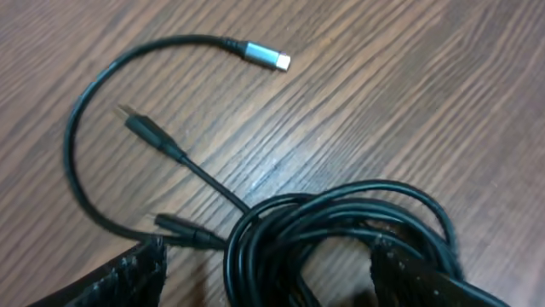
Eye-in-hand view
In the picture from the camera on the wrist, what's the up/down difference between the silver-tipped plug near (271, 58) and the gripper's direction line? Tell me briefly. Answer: Just 0.050 meters up.
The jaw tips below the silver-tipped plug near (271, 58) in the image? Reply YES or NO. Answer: YES.
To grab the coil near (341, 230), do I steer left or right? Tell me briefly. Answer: Right, judging by the image.
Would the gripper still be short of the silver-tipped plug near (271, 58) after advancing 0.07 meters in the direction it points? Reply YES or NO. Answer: YES
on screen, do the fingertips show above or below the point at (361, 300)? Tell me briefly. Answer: The fingertips appear above the point at (361, 300) in the picture.
